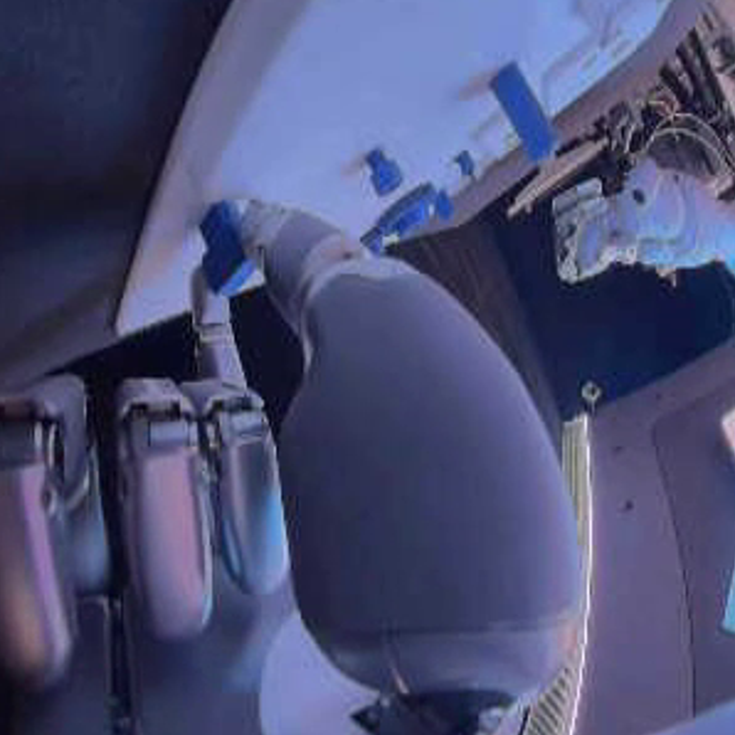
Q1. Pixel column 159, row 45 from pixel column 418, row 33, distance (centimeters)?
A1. 7 cm

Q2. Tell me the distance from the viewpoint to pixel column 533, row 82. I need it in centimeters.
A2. 19 cm

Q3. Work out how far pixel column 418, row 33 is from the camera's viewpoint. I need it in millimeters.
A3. 75 mm

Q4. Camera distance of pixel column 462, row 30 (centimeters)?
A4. 8 cm

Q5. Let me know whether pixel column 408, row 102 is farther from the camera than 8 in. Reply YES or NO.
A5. NO

